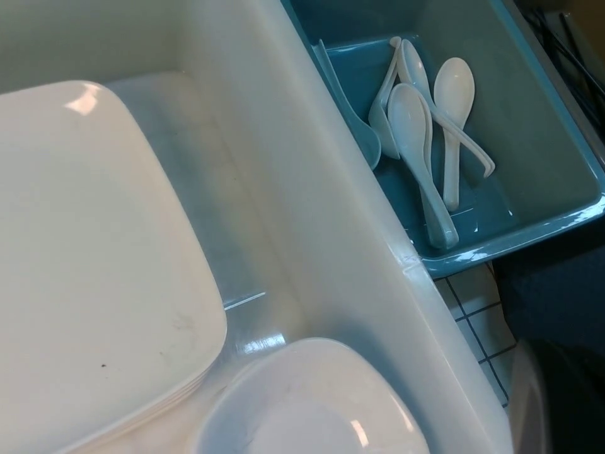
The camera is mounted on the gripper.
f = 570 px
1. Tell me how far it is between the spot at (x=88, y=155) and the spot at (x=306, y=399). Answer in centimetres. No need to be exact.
23 cm
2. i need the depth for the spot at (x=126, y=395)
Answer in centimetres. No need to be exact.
36 cm
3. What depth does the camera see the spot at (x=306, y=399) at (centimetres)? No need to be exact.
36 cm
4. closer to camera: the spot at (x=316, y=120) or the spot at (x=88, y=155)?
the spot at (x=316, y=120)
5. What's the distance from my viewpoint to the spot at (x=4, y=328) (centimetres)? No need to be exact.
37 cm
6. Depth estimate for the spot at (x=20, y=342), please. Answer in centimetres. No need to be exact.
37 cm
